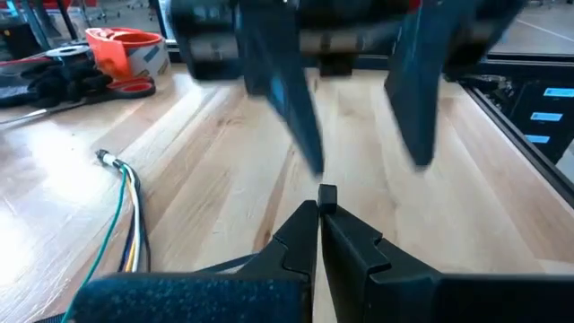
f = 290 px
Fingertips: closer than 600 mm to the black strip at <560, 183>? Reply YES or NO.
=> YES
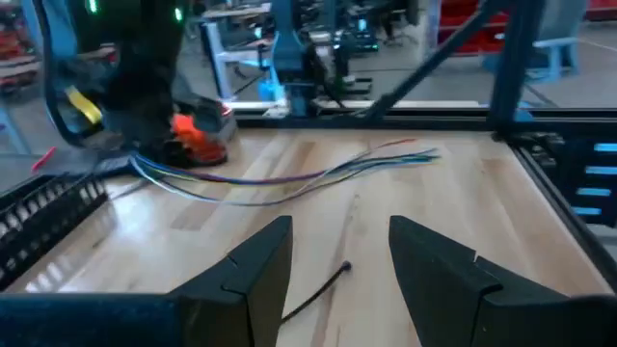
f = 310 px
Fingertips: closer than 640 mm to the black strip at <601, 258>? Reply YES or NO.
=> YES
